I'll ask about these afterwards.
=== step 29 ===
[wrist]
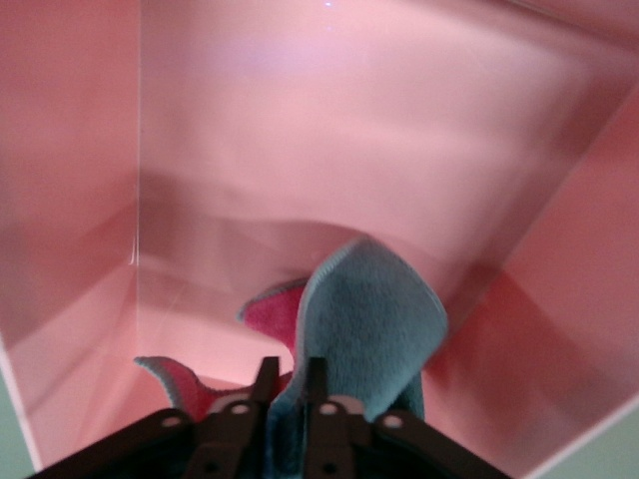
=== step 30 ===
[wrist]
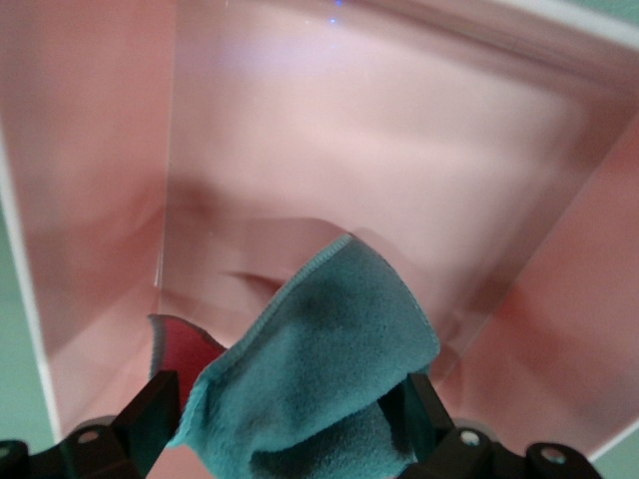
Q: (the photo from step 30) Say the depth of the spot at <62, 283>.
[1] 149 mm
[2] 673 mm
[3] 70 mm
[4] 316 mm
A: 1
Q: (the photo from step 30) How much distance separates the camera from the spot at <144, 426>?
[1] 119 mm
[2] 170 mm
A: 1
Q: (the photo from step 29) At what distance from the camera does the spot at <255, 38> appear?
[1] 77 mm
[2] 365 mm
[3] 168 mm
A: 3
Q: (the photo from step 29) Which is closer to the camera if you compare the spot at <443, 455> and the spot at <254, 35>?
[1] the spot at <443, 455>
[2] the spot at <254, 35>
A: 1
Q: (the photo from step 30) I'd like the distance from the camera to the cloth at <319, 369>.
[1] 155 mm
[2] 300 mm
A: 1
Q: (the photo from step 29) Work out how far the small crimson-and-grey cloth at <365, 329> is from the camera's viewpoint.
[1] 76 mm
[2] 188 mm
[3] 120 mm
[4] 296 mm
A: 2
